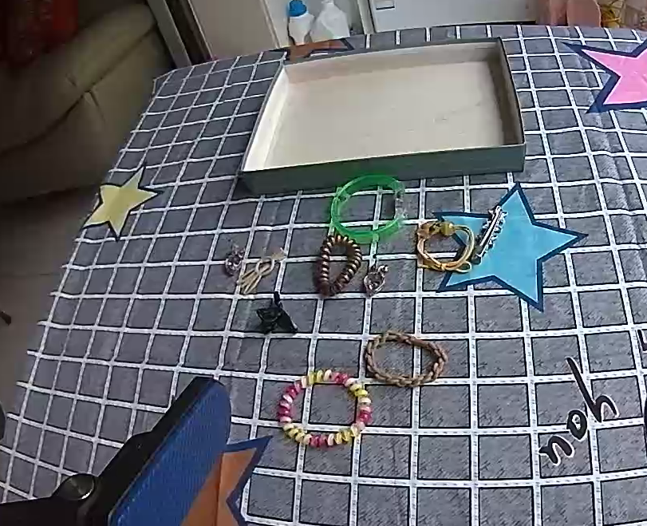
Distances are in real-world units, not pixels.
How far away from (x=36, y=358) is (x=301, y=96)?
0.464m

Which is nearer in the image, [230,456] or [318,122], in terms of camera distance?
[230,456]

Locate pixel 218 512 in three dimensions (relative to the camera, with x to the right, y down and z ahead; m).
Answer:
(-0.092, 0.195, 0.348)

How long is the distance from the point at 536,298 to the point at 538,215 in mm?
89

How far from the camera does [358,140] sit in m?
0.535

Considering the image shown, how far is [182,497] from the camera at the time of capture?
9.2 cm

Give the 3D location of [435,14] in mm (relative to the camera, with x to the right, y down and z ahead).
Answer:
(364, -878, 1544)

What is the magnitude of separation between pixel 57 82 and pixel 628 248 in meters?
1.373

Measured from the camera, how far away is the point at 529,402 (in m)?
0.327

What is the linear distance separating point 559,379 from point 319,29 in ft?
4.748

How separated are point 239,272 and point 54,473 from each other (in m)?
0.289

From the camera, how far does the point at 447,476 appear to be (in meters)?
0.316

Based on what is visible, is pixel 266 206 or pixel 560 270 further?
pixel 266 206

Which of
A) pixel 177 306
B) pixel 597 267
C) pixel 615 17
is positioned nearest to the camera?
pixel 597 267

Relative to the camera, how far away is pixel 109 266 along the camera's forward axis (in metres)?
0.542

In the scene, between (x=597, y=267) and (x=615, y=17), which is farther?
(x=615, y=17)

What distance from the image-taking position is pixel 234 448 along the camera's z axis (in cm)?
37.6

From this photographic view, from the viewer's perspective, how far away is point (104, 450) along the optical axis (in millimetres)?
408

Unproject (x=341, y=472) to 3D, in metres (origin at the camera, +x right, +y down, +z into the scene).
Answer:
(0.007, 0.155, 0.342)

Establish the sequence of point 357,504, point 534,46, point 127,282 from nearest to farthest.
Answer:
point 357,504 → point 127,282 → point 534,46

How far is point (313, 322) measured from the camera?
1.386 ft

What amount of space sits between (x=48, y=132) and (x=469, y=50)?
124.9 centimetres

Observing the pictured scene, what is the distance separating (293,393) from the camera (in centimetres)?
38.3
